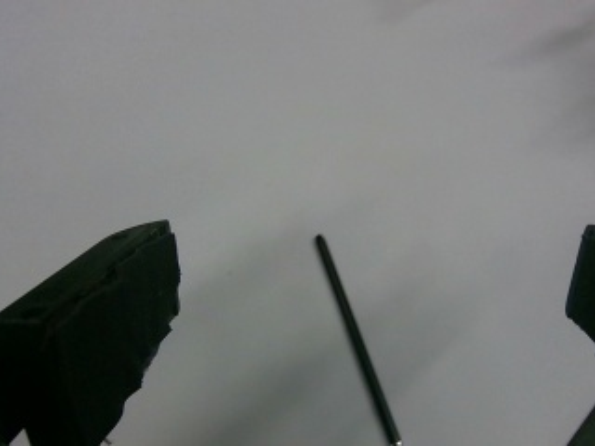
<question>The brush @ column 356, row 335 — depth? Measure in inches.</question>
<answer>About 8.3 inches.</answer>
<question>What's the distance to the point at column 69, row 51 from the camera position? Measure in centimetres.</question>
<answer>Maybe 31.3 centimetres.</answer>
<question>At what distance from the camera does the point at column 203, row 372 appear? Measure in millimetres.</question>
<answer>204 millimetres.</answer>
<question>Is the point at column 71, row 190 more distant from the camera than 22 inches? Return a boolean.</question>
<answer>false</answer>
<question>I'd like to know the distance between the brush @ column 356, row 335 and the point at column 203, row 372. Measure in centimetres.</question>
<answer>That's roughly 7.9 centimetres.</answer>
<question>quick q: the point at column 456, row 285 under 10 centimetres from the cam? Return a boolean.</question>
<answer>false</answer>
